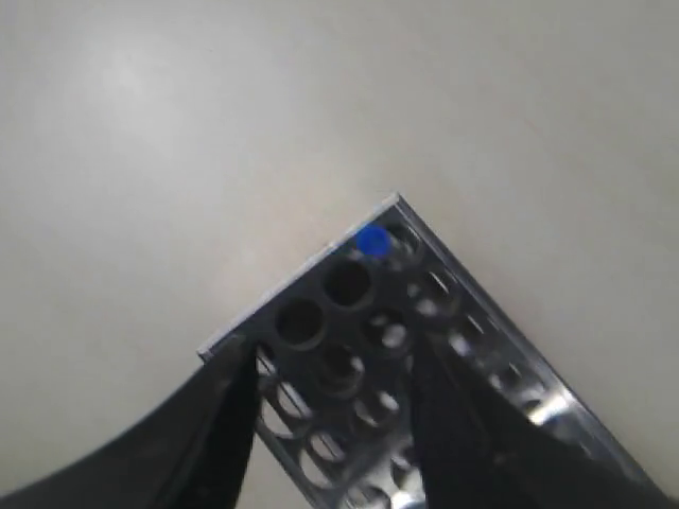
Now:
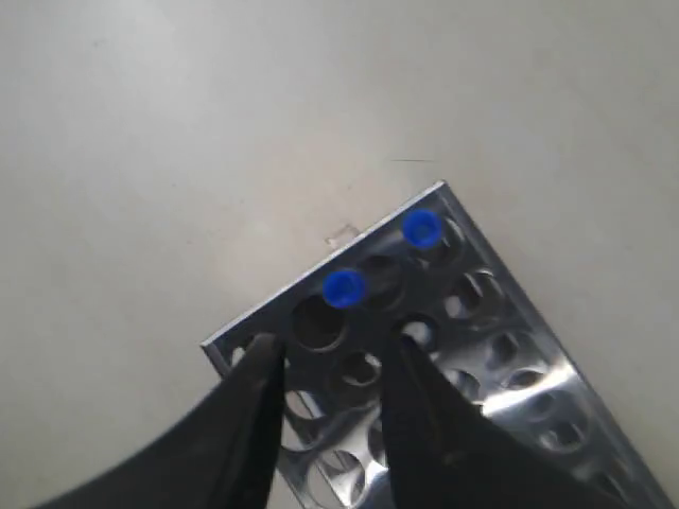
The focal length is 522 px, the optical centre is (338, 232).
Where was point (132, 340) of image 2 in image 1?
[134, 365]
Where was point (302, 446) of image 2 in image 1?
[292, 434]
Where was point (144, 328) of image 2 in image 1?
[146, 353]
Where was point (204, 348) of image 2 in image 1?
[201, 356]
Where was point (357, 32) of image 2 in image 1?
[323, 75]
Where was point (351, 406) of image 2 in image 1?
[334, 396]
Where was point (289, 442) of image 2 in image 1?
[281, 430]
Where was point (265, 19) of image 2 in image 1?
[242, 69]
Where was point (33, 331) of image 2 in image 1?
[42, 363]
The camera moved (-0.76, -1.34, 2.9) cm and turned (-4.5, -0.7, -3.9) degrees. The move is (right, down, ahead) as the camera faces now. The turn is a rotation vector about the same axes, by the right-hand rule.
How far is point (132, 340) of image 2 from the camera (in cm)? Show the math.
Same point in image 1: (134, 365)
Lens distortion: small
Without the rotation = (134, 365) rotated by (4.5, 0.7, 3.9) degrees = (137, 308)
Shift in y = 308 - 340 = -32 px
Pixels from centre = 308 - 232 = 76 px
Depth = (focal length * move down - pixels from centre * move ahead) / shift = (522 * (-1.34) - 76 * 2.9) / (-32) = (-699.48 - 220.4) / (-32) = -919.88 / (-32) = 28.7 cm
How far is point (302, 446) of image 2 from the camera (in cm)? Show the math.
Same point in image 1: (292, 434)
Lens distortion: small
Without the rotation = (292, 434) rotated by (4.5, 0.7, 3.9) degrees = (288, 385)
Shift in y = 385 - 446 = -61 px
Pixels from centre = 385 - 232 = 153 px
Depth = (focal length * move down - pixels from centre * move ahead) / shift = (522 * (-1.34) - 153 * 2.9) / (-61) = (-699.48 - 443.7) / (-61) = -1143.18 / (-61) = 18.7 cm
